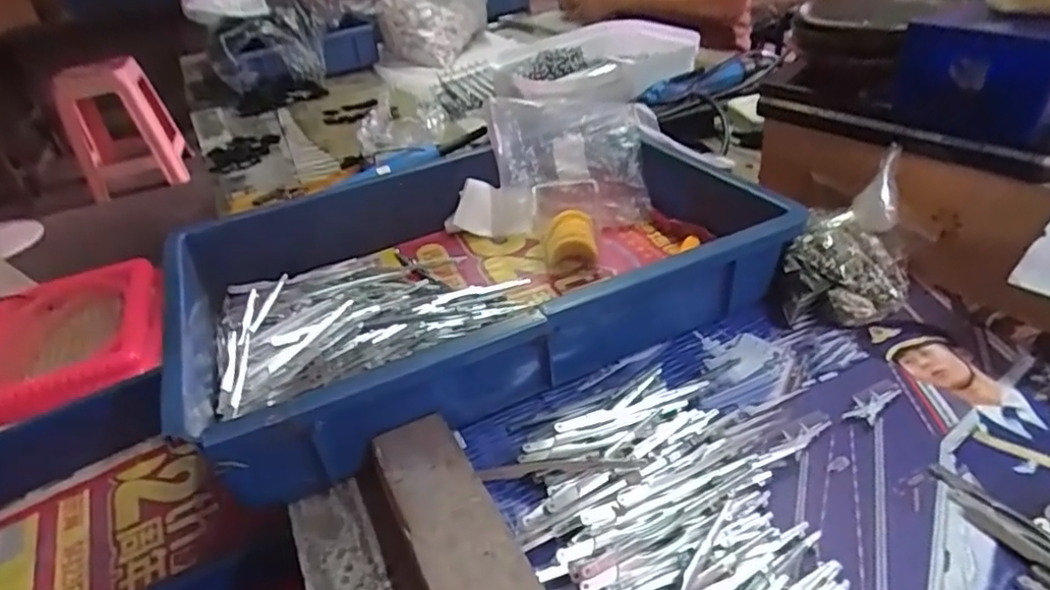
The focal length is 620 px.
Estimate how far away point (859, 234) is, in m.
0.405
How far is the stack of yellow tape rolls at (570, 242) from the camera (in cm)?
53.6
